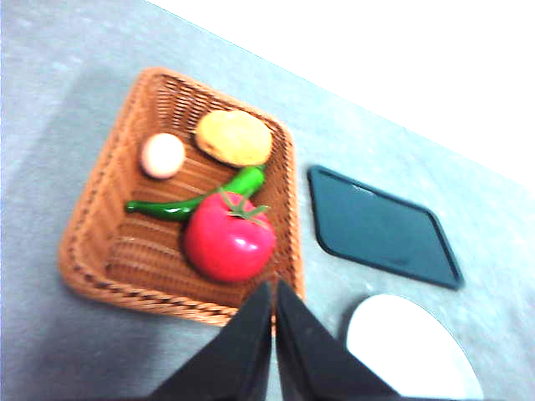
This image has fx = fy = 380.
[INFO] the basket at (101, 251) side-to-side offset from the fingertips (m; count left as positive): 0.139
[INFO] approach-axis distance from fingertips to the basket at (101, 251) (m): 0.168
